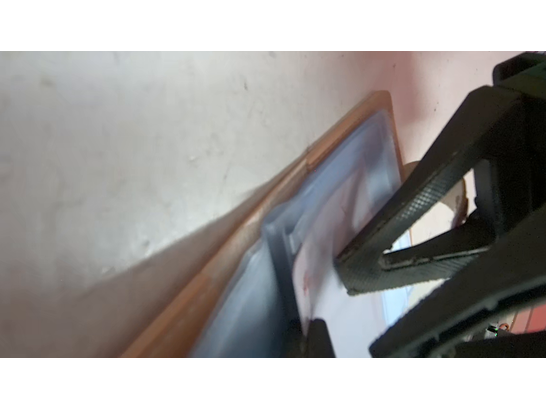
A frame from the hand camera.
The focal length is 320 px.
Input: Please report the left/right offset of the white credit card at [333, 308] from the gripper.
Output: 11 millimetres right
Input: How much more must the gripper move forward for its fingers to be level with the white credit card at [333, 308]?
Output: 19 millimetres
